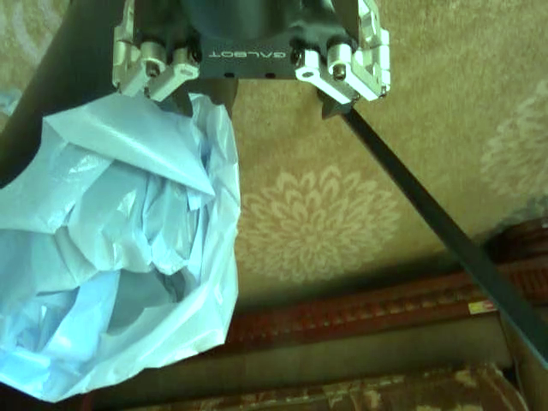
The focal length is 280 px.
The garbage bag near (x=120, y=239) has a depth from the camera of 19 centimeters.
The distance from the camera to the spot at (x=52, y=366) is 29 centimeters.
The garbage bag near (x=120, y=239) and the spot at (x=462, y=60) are 49 centimeters apart.
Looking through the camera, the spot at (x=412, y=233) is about 74 centimeters away.
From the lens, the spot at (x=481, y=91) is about 45 centimeters away.
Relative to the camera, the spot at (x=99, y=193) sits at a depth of 19 centimeters.
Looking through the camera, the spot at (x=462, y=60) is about 42 centimeters away.
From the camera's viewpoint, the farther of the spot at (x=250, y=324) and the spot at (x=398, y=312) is the spot at (x=250, y=324).
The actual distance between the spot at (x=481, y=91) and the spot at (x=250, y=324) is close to 73 centimeters.
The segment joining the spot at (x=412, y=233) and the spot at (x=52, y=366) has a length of 76 centimeters.
